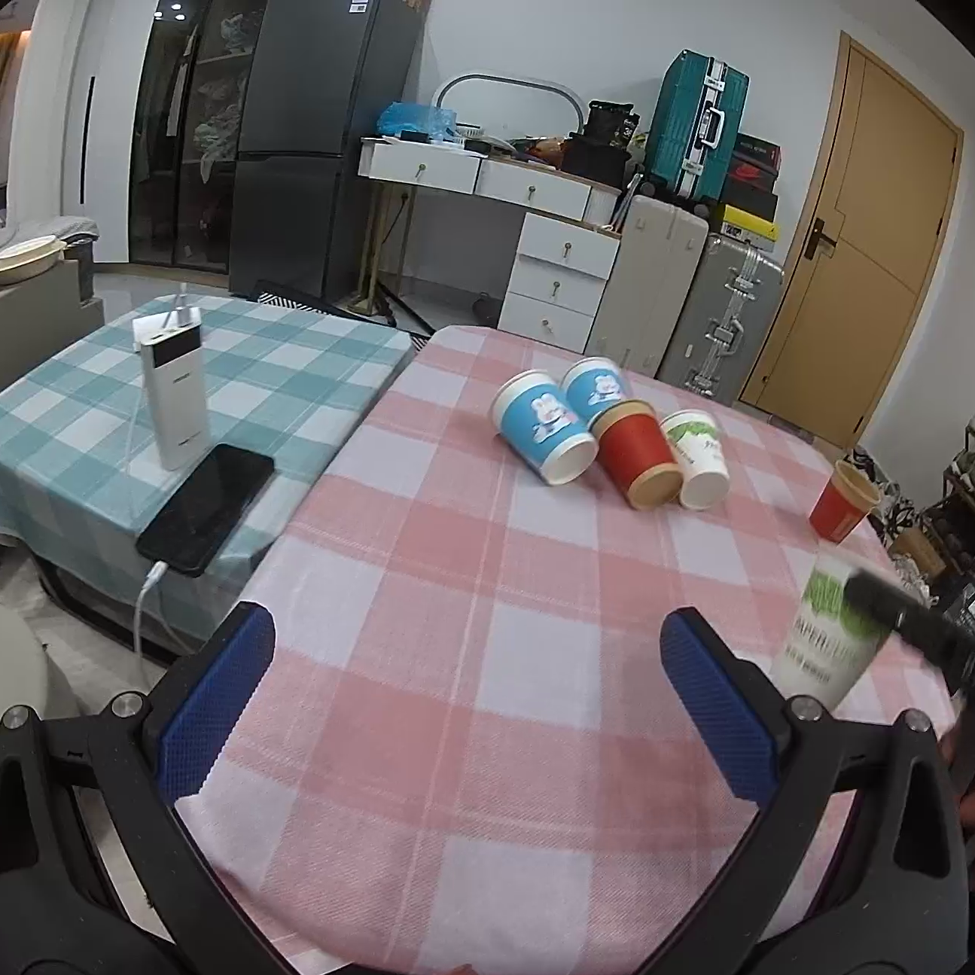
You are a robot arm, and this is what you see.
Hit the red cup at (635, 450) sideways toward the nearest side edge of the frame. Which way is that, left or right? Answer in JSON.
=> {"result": "right"}
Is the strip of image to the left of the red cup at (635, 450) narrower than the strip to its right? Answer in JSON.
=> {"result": "no"}
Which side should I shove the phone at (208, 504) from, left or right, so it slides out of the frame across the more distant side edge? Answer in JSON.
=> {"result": "left"}
